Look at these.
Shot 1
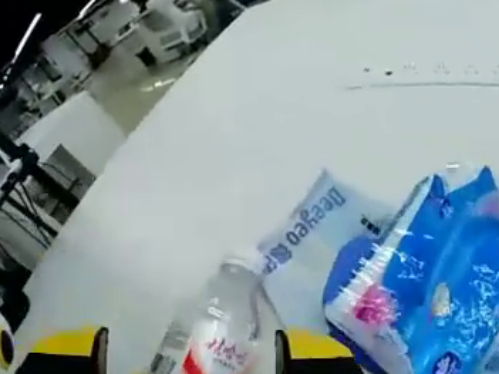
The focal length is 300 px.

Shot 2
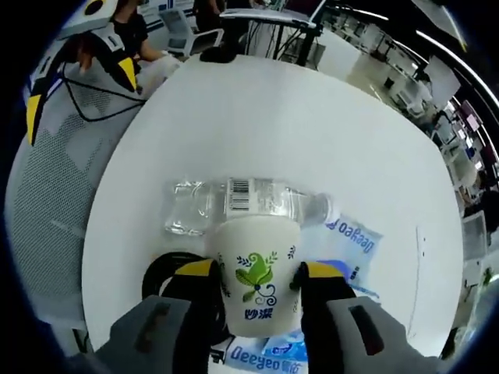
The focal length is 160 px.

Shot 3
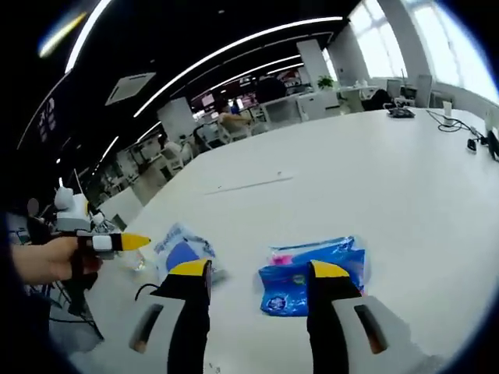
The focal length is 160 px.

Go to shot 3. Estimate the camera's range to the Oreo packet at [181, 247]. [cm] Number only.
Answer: 32.3
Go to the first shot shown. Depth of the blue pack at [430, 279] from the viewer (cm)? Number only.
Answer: 14.8
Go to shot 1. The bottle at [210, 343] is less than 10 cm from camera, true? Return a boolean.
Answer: false
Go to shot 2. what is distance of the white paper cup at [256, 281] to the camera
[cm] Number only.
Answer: 8.7
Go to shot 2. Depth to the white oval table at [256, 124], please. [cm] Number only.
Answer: 23.9
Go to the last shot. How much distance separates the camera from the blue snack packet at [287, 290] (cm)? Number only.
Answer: 17.9
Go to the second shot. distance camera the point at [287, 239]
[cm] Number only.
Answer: 10.6
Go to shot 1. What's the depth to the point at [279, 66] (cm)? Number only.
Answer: 49.2
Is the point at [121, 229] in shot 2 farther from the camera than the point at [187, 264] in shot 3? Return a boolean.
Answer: true
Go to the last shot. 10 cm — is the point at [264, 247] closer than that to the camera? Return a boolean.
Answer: false
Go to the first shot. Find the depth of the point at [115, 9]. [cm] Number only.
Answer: 440.2
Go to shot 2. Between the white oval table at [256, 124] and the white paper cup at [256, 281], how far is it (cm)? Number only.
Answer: 21.7
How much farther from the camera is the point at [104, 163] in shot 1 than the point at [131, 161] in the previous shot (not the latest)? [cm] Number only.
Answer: 168.1
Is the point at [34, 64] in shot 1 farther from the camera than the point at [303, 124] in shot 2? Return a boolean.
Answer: true
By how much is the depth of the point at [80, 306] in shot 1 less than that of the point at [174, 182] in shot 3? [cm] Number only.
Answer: 51.8
